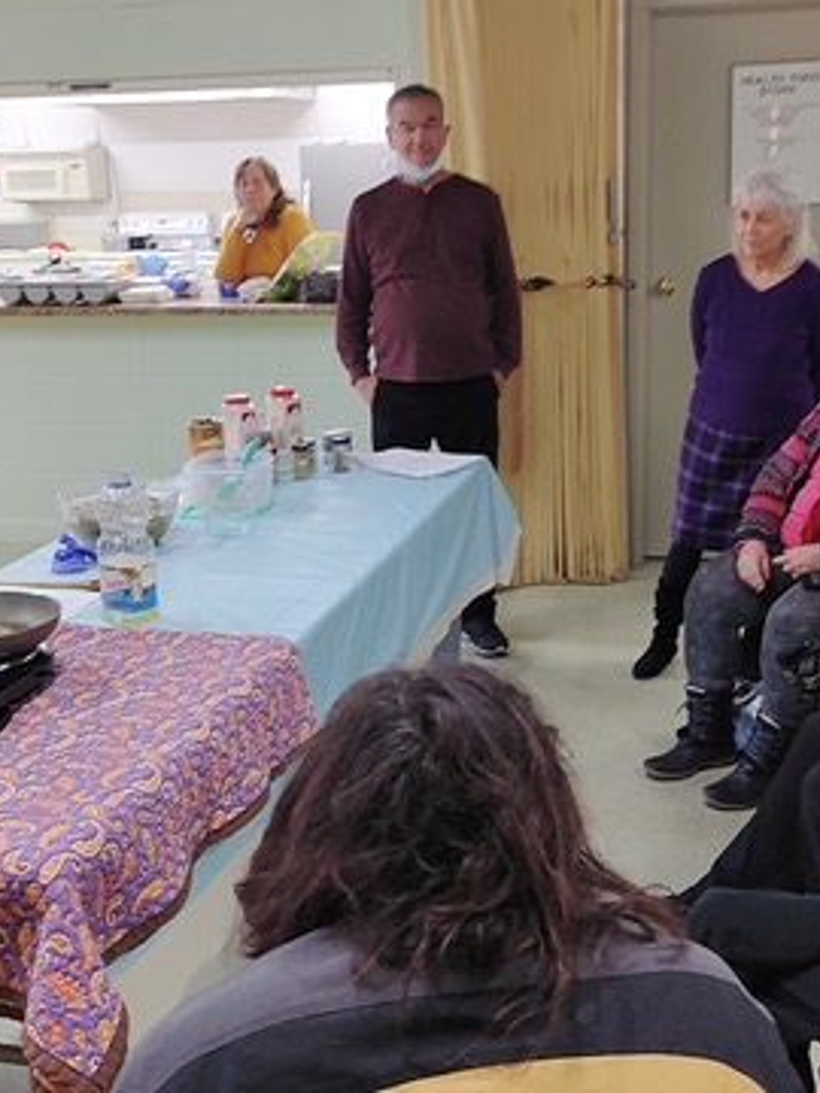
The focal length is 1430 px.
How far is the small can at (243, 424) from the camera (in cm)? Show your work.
Endpoints: (235, 392), (239, 455)
True span ≈ 13.8 cm
Span in the image = √((239 − 235)² + (455 − 392)²) = 63 px
Distance = focal length × true span / span in the image = 1430 × 13.8 / 63 = 313.2 cm
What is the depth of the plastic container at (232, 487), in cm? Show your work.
Endpoints: (179, 491), (273, 491)
True span ≈ 19.4 cm
Span in the image = 273 − 179 = 94 px
Distance = focal length × true span / span in the image = 1430 × 19.4 / 94 = 295.1 cm
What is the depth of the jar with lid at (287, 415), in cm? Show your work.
Endpoints: (283, 385), (284, 451)
True span ≈ 15.1 cm
Span in the image = √((284 − 283)² + (451 − 385)²) = 66 px
Distance = focal length × true span / span in the image = 1430 × 15.1 / 66 = 327.2 cm
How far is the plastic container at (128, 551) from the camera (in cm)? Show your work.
Endpoints: (121, 477), (130, 626)
True span ≈ 23.6 cm
Span in the image = √((130 − 121)² + (626 − 477)²) = 149 px
Distance = focal length × true span / span in the image = 1430 × 23.6 / 149 = 226.5 cm
